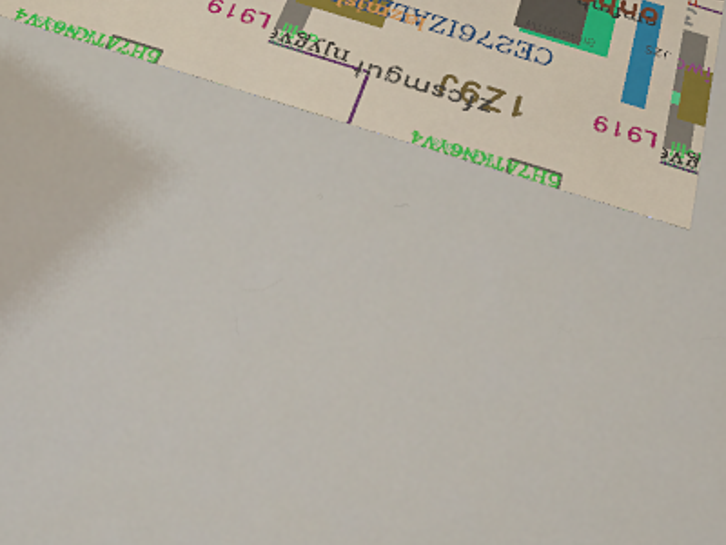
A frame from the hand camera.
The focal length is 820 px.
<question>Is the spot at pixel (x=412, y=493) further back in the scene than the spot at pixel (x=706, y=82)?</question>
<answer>No</answer>
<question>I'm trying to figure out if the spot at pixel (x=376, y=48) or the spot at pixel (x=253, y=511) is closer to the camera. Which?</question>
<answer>The spot at pixel (x=253, y=511)</answer>
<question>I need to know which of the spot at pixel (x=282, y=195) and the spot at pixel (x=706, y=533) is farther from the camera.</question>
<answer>The spot at pixel (x=282, y=195)</answer>
